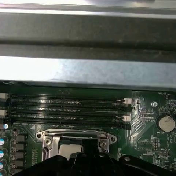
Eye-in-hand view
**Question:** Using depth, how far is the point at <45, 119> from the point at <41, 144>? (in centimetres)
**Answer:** 3.2 centimetres

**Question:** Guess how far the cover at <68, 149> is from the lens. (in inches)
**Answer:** 6.9 inches

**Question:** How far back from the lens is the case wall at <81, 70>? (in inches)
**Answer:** 1.5 inches

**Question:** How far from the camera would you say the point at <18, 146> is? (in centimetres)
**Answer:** 17.4 centimetres

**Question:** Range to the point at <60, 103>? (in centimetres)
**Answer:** 18.4 centimetres

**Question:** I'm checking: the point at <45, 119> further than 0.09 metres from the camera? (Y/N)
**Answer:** Y

